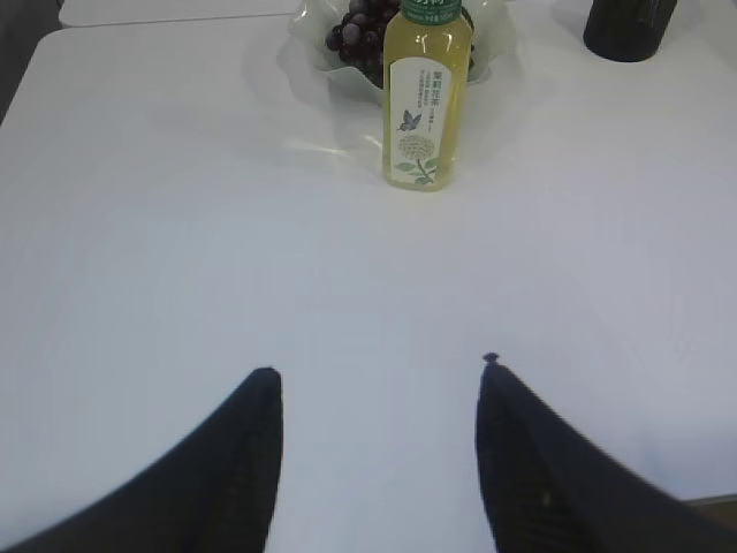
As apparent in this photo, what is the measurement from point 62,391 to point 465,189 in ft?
1.12

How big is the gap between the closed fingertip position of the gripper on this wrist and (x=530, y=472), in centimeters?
4.1

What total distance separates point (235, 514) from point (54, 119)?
57.9 centimetres

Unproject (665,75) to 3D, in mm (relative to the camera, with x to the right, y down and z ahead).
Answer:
(305, -187, 588)

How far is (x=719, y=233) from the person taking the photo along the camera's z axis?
1.500 ft

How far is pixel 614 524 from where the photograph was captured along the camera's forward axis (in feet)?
0.22

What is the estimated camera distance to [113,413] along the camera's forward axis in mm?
371

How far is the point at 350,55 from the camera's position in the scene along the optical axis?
0.56 m

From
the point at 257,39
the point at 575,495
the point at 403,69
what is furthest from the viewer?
the point at 257,39

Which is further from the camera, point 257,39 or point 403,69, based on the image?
point 257,39

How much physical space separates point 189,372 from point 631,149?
42.3cm

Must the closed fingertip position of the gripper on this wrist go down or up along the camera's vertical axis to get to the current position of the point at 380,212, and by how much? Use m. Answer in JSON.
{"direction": "up", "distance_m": 0.070}

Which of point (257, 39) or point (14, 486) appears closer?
point (14, 486)

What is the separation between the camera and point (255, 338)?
40.3 cm

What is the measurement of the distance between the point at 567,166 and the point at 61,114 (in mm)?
485

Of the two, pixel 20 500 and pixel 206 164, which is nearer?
pixel 20 500

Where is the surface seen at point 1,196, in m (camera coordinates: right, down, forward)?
(-0.317, -0.053, 0.494)

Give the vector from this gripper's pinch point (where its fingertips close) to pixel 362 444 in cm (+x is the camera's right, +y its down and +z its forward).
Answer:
(-0.7, 8.5, 23.5)

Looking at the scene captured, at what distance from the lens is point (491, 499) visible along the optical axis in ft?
0.35

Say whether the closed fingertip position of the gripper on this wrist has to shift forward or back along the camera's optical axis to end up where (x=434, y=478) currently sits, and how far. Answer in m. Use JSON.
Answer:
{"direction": "forward", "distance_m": 0.222}

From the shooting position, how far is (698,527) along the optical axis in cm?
6.5

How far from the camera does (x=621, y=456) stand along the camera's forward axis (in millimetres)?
350

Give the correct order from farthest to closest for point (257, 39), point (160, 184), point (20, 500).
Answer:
point (257, 39) → point (160, 184) → point (20, 500)

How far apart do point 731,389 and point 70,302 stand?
466 mm

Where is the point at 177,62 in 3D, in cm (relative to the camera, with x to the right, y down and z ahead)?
(-20.5, -20.9, 61.3)

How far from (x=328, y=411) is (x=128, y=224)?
0.784ft

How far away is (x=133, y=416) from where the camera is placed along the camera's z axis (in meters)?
0.37
